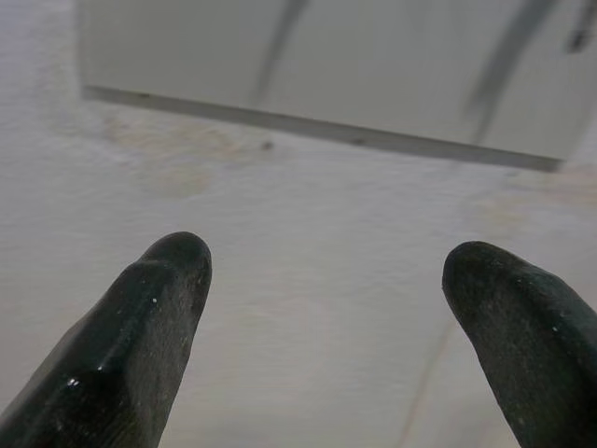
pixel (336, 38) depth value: 18.2 cm
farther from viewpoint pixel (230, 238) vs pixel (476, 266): pixel (230, 238)
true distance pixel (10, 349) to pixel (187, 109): 19.2 cm
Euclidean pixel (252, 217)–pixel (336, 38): 10.6 cm
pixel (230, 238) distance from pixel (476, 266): 16.3 cm
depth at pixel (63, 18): 16.0 cm
